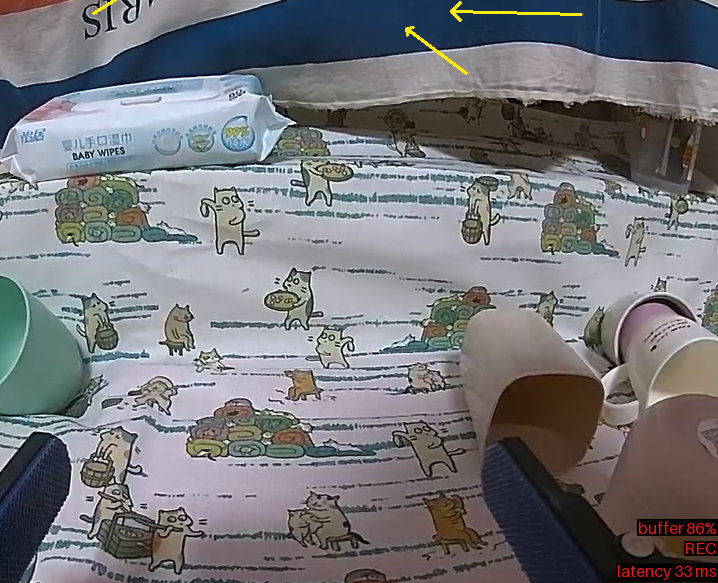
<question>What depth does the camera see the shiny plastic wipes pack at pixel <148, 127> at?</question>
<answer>From the viewpoint of this photo, the shiny plastic wipes pack at pixel <148, 127> is 30.5 centimeters away.</answer>
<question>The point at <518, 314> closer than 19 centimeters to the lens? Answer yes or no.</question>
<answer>No</answer>
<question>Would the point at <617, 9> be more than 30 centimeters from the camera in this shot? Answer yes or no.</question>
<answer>Yes</answer>
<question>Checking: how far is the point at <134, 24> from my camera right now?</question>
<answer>Relative to the camera, the point at <134, 24> sits at a depth of 35.9 centimeters.</answer>
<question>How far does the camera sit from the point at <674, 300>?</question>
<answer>The distance between the camera and the point at <674, 300> comes out to 35.5 centimeters.</answer>
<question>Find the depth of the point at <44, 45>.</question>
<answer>The point at <44, 45> has a depth from the camera of 32.6 centimeters.</answer>
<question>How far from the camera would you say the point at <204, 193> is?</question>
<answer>Along the camera's viewing axis, the point at <204, 193> is 33.4 centimeters out.</answer>
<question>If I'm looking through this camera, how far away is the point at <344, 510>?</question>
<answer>From the viewpoint of this photo, the point at <344, 510> is 23.5 centimeters away.</answer>
